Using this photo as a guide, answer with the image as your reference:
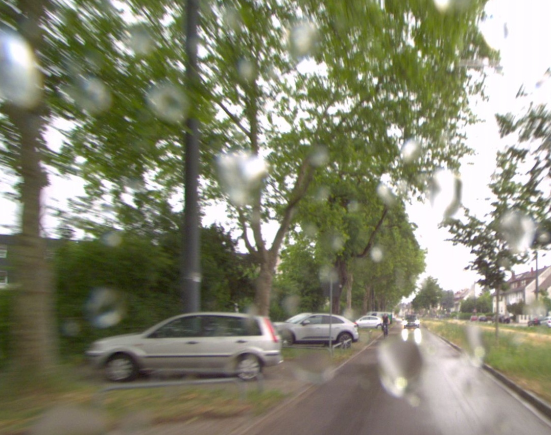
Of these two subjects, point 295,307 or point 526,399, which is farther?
point 295,307

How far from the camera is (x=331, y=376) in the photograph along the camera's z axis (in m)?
12.2

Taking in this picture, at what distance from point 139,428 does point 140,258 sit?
11.1 meters

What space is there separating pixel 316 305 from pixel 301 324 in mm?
24488

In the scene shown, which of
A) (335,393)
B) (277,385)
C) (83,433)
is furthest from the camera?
(277,385)

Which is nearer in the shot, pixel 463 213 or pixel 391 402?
pixel 391 402

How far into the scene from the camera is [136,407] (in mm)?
7865

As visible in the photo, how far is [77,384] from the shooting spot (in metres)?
8.23

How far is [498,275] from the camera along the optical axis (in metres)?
14.4

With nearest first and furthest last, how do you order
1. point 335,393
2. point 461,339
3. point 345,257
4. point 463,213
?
point 335,393
point 463,213
point 461,339
point 345,257

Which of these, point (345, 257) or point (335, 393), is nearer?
point (335, 393)

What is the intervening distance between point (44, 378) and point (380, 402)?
534 cm

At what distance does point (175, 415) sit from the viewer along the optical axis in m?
7.28

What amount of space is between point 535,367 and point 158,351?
830cm

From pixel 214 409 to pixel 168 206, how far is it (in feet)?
42.8

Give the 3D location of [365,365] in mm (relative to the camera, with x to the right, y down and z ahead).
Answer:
(2904, 4733, 14642)

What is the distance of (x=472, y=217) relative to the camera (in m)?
15.1

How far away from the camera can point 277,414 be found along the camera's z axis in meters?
7.69

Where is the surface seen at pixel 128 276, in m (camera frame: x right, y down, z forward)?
(-4.40, 2.01, 16.87)

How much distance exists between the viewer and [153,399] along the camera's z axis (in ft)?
28.0

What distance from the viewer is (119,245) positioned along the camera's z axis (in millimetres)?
17044

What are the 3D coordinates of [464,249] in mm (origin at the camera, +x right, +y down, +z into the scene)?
(6196, 857, 14481)

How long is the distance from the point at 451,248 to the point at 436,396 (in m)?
8.56
